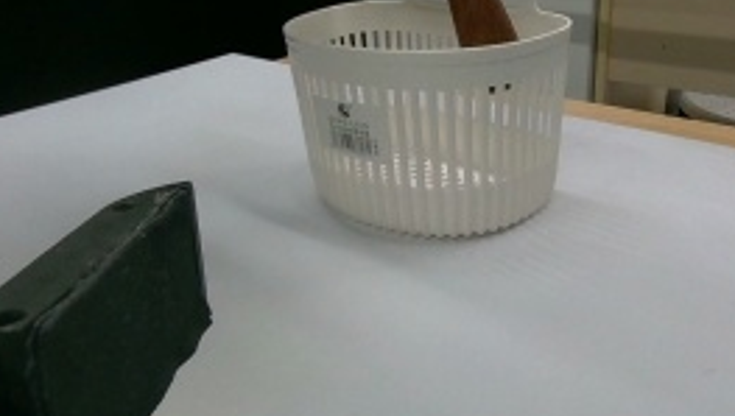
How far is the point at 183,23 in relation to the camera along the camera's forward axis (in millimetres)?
1361

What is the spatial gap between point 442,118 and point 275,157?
186 millimetres

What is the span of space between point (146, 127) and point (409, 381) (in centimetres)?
37.3

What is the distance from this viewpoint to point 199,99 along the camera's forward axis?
57.6 cm

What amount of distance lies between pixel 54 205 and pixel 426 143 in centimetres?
24.9

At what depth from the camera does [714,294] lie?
0.830 feet

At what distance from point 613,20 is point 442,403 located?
1.41m

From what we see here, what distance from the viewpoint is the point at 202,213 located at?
1.209 ft

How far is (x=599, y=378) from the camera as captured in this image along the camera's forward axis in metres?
0.22

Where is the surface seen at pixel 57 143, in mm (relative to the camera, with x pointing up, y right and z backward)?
(51, -241, -498)

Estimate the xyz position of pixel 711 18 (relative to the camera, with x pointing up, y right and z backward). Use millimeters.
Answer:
(418, 758, -1244)

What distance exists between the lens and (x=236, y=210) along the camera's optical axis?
368 mm

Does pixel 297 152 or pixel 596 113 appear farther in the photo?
pixel 596 113

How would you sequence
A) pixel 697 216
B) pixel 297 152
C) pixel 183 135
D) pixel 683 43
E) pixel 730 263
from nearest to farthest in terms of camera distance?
pixel 730 263, pixel 697 216, pixel 297 152, pixel 183 135, pixel 683 43

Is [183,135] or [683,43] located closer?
[183,135]

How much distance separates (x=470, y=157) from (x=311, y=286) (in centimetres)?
9.7

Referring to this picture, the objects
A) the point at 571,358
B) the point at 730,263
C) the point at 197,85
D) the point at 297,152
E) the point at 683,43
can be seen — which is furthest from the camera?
the point at 683,43

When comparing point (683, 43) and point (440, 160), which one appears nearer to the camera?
point (440, 160)

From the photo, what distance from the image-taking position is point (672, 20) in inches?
51.41

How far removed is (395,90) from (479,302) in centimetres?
10.2

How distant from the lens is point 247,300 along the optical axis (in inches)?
11.31

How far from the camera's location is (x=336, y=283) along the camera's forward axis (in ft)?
0.96

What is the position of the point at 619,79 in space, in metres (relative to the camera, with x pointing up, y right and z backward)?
(0.323, 0.634, -1.457)
